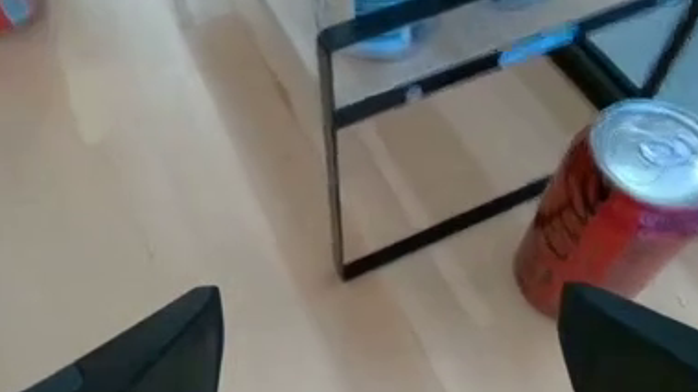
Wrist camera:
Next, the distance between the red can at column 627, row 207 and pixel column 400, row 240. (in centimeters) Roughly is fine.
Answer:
15 cm
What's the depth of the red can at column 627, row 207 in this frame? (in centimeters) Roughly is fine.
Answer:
25 cm
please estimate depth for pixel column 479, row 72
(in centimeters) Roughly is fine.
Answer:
26 cm
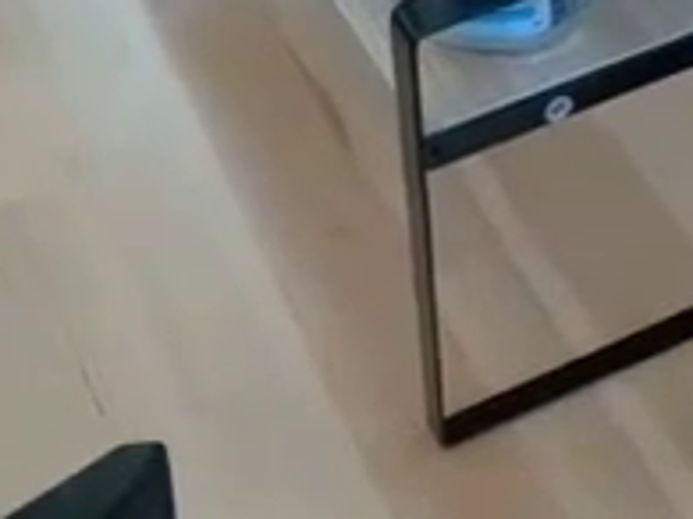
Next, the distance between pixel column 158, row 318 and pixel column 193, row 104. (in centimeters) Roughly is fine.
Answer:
11 cm
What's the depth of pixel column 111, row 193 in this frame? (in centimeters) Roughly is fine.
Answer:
46 cm
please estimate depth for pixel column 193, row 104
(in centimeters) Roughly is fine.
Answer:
48 cm
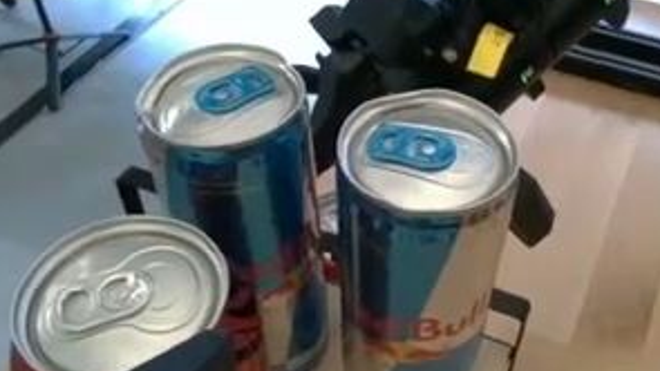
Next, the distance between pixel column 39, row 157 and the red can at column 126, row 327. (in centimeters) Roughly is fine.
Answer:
191 cm
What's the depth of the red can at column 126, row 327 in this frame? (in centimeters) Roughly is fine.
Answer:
18 cm
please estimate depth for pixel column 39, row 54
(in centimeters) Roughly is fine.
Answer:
230 cm
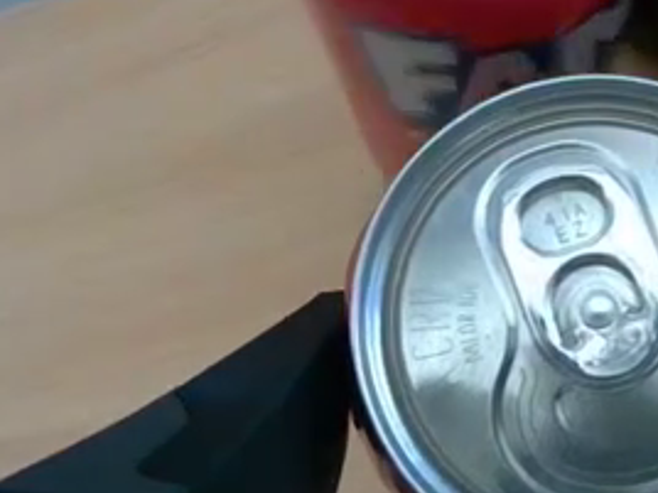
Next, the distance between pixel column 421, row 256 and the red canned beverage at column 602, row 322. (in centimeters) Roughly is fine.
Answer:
2 cm
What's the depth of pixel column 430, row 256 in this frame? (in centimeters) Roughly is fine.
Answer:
9 cm
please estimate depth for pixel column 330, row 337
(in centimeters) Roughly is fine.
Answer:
9 cm
